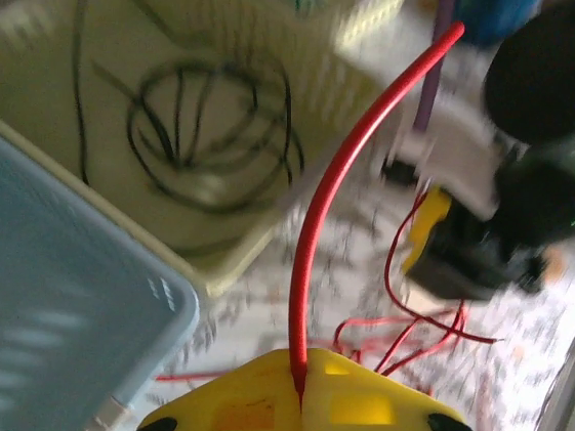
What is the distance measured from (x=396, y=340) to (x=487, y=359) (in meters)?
0.08

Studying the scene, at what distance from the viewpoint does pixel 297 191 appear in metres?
0.26

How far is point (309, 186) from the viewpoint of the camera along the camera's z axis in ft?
0.85

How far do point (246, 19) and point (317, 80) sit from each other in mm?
79

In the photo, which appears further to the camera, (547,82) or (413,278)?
(413,278)

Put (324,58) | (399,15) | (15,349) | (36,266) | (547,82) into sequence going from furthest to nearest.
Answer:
(399,15)
(324,58)
(36,266)
(15,349)
(547,82)

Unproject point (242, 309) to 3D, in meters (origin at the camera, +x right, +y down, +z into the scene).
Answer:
(-0.034, 0.071, 0.301)

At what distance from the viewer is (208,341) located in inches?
11.33

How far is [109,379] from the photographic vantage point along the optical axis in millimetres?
266

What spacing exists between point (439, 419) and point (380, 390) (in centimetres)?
1.2

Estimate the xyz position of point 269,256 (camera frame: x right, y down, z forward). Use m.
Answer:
(-0.015, 0.033, 0.322)

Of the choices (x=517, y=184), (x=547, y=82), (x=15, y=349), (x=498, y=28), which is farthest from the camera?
(x=498, y=28)

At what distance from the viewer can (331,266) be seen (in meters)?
0.33

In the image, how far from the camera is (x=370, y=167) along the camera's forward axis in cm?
37.4

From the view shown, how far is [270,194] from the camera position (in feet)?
1.13

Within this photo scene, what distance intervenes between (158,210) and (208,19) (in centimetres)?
18.4

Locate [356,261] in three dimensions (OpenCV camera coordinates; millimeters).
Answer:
(57, 38, 331)

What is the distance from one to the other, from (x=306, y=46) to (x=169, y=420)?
1.028ft

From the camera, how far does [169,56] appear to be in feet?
1.28

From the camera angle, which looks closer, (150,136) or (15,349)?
(15,349)

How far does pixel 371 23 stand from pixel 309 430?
461 millimetres

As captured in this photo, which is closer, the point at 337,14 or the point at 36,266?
the point at 36,266

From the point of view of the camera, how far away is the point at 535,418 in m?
0.29
